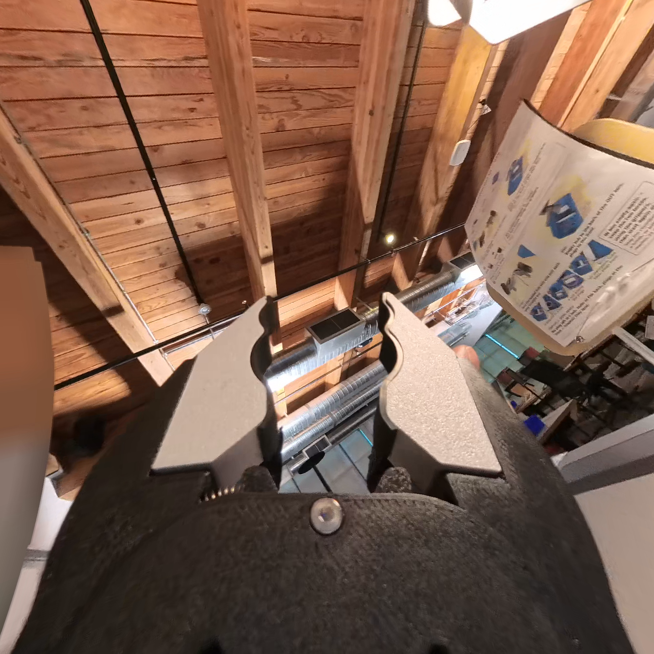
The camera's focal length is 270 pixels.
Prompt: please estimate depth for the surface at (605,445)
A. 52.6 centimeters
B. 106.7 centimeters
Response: A

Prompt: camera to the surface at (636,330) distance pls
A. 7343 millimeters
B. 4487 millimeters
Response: B

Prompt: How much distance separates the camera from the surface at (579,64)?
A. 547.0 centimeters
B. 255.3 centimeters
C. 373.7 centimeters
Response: C

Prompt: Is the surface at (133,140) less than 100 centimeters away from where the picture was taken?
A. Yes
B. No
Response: B

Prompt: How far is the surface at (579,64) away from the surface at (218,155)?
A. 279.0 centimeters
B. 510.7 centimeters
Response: B

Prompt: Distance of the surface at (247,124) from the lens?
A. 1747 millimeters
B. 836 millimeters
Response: A

